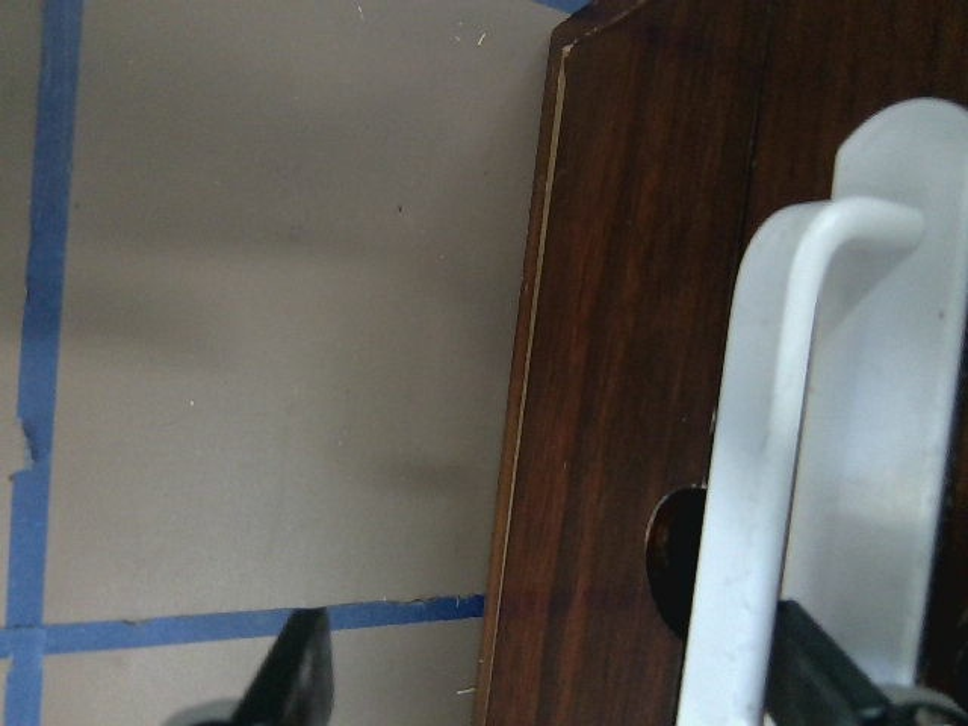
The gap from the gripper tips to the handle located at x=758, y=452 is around 7.0 cm.
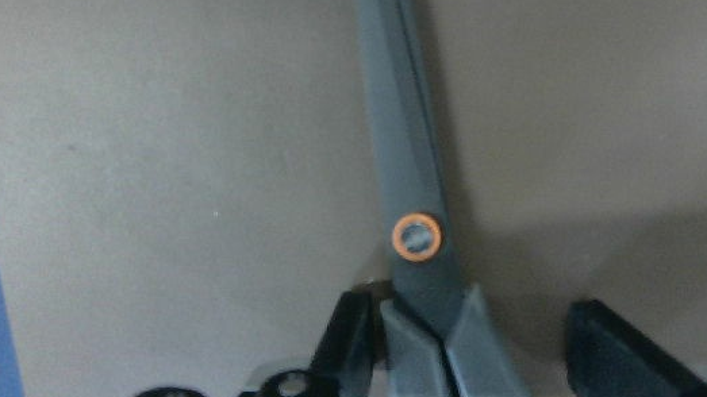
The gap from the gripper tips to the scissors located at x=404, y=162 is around 6.2 cm.
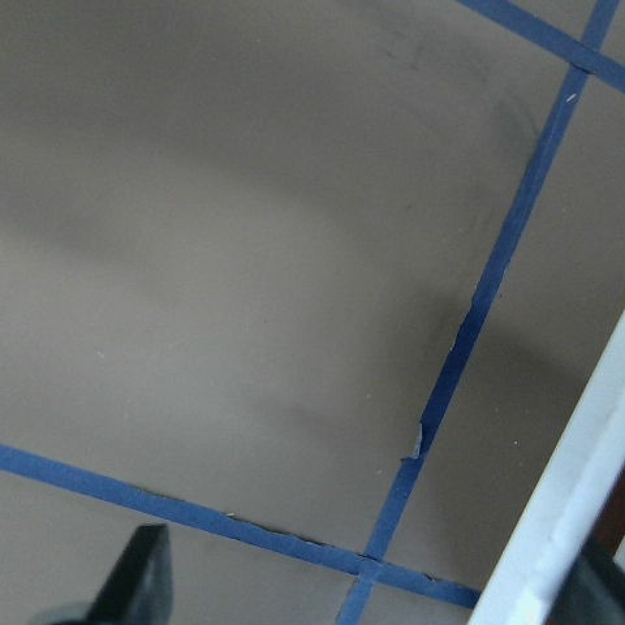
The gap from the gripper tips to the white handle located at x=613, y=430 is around 7.1 cm.
